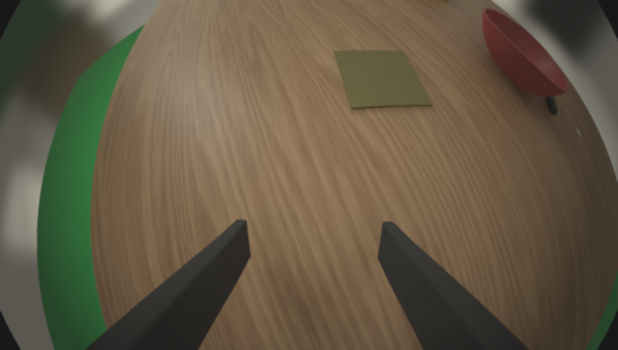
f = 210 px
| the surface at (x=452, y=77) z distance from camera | 16.2 cm |
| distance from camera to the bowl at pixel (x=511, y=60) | 12.9 cm |
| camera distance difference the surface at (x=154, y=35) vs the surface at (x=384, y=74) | 8.8 cm |
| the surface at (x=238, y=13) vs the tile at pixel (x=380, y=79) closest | the tile at pixel (x=380, y=79) |
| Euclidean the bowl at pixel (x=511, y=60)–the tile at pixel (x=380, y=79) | 17.5 cm |
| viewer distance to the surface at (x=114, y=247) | 12.1 cm |
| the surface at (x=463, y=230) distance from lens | 11.3 cm |
